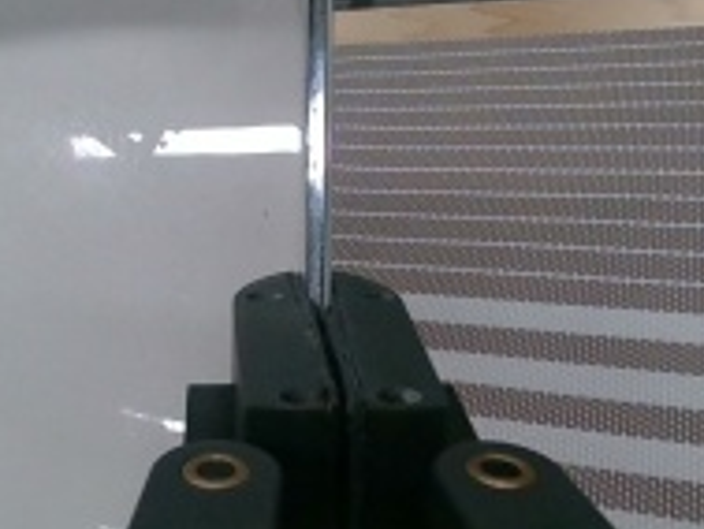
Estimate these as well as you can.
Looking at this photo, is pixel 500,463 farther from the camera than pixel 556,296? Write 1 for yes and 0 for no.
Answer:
0
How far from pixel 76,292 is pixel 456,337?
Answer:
14.2 cm
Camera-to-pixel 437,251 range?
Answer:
29.5 cm
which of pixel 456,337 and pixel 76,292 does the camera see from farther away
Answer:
pixel 456,337
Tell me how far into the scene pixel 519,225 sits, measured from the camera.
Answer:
29.7 cm
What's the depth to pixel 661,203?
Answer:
29.2 cm
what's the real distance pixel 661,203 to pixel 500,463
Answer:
23.9 cm
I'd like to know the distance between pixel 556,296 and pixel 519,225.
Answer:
3.5 cm
